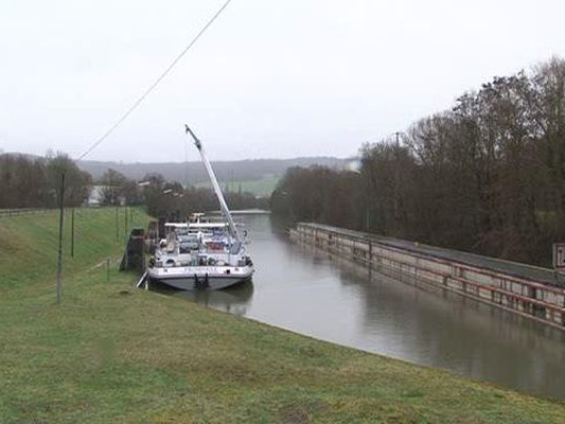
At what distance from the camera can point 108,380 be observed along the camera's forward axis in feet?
40.6

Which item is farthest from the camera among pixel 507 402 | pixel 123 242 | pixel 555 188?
pixel 123 242

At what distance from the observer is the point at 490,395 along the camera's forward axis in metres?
13.0

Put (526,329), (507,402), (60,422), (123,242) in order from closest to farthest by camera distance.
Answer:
(60,422) < (507,402) < (526,329) < (123,242)

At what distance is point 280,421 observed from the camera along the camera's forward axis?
31.9 ft

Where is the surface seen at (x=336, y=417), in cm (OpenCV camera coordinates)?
(73, 279, 995)

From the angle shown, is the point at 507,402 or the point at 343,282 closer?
the point at 507,402

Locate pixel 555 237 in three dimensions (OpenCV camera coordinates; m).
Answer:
(15.41, 1.46, 41.47)

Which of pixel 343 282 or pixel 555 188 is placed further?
pixel 343 282

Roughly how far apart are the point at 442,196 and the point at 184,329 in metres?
42.8

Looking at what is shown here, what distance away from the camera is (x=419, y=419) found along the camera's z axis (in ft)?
33.0

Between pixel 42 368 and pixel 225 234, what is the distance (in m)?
50.0

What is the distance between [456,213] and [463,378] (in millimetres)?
42981

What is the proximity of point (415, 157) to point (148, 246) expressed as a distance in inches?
1020

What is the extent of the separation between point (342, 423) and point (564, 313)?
22.4 metres

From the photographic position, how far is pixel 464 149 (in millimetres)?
54159

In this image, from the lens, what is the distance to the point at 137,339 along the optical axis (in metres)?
17.3

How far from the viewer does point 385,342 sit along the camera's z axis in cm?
2641

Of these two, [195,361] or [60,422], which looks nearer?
[60,422]

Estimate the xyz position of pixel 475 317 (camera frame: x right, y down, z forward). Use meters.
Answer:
(8.89, 4.86, 33.84)

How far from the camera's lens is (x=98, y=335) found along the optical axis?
694 inches

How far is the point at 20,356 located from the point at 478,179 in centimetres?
4497

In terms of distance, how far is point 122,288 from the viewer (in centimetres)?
3147
